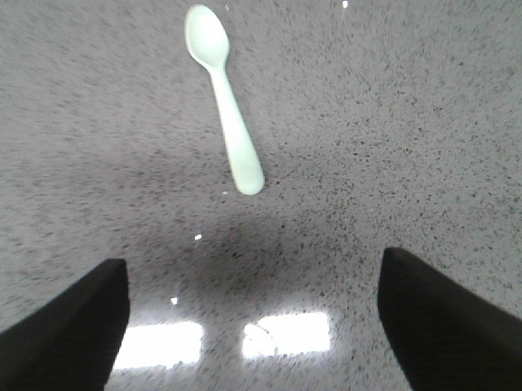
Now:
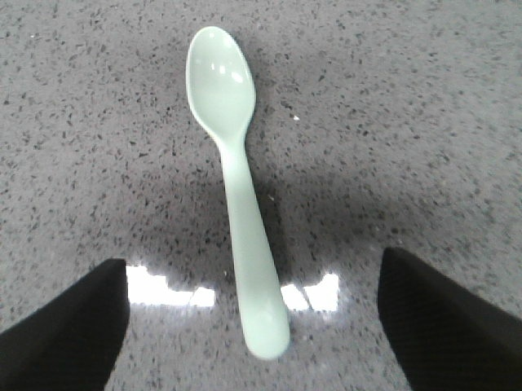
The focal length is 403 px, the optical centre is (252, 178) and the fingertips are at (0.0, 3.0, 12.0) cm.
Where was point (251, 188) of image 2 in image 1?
[234, 100]
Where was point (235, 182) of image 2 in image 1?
[222, 92]
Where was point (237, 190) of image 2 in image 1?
[225, 98]
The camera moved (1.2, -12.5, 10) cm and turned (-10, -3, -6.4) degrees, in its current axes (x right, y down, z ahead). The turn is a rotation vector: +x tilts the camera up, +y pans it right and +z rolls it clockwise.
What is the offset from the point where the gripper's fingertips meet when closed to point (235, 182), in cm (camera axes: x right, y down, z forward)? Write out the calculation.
Same point in image 1: (222, 92)
Lens distortion: small
Without the rotation = (222, 92) rotated by (10, 3, 6.4) degrees = (256, 13)
Shift in y = 13 - 182 = -169 px
Pixels from centre = 13 - 178 = -165 px
Depth = (focal length * move down - pixels from centre * move ahead) / shift = (403 * (-12.5) - (-165) * 10) / (-169) = (-5037.5 - (-1650)) / (-169) = -3387.5 / (-169) = 20.0 cm
Right of the camera = (x - centre x) * depth / focal length = (235 - 252) * 20.0 / 403 = -0.8 cm
Down from the camera = (y - centre y) * depth / focal length = (182 - 178) * 20.0 / 403 = 0.2 cm
Offset = (right, down, depth) - fingertips = (-0.8, 0.2, 20.0) - (0.0, 3.0, 12.0) = (-0.8, -2.8, 8.0) cm
Between the fingers? no
